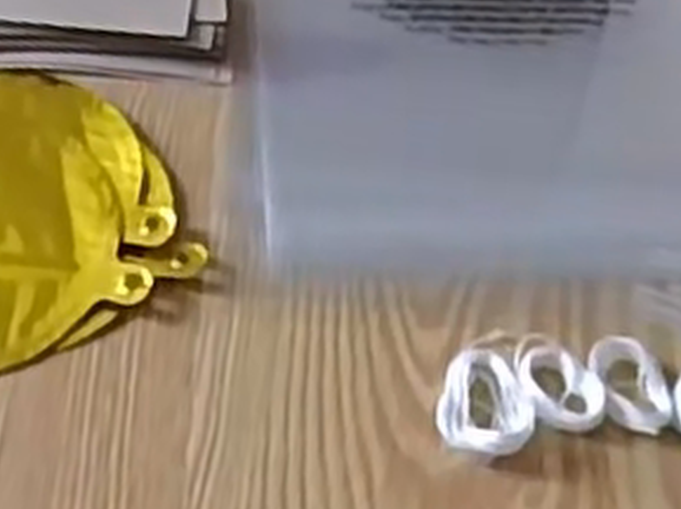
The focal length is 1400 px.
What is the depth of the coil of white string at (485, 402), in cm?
43.9
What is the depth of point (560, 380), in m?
0.442
